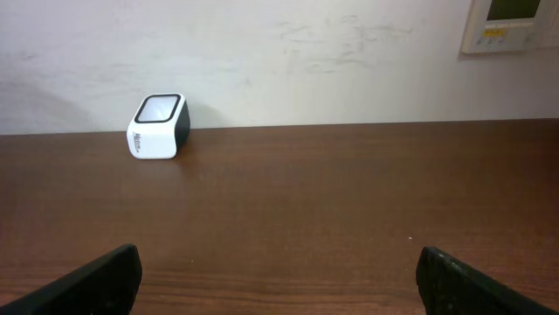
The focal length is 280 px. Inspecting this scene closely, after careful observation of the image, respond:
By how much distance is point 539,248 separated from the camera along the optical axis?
0.303 m

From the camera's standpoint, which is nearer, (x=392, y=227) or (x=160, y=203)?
(x=392, y=227)

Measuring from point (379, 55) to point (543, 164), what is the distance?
0.323 meters

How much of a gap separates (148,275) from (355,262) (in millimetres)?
219

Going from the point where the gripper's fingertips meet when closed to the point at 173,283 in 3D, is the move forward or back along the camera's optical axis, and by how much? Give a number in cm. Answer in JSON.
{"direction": "forward", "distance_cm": 19.2}

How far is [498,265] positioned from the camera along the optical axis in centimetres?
28.6

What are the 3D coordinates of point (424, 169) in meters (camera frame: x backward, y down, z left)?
(-0.448, 0.020, -0.235)

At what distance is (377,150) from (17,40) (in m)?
0.748

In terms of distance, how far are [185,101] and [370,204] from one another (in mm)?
401

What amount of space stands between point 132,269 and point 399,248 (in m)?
0.293

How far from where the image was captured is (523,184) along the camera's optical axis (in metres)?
0.401

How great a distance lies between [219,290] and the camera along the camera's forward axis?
277mm

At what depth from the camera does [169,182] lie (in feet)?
1.496

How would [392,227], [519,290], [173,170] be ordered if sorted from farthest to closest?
[173,170] > [392,227] > [519,290]

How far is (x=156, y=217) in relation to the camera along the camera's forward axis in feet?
1.248

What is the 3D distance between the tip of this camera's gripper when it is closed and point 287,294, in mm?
201

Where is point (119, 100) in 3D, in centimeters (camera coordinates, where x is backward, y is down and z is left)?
(-62.5, -12.5, 35.0)

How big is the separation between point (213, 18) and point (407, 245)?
0.498 metres

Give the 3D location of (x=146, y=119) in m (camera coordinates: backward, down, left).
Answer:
(-0.520, -0.068, 0.241)

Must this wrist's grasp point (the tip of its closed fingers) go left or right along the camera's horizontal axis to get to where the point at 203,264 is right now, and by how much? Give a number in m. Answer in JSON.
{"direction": "left", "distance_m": 0.080}

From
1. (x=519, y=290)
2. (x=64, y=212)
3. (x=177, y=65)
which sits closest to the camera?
(x=519, y=290)

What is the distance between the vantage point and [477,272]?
7.3cm

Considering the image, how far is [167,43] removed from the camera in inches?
22.06

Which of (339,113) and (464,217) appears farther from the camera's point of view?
(339,113)

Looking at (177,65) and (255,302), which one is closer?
(255,302)

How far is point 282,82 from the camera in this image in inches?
23.14

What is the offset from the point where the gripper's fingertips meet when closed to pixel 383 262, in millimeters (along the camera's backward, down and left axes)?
(-202, 76, -112)
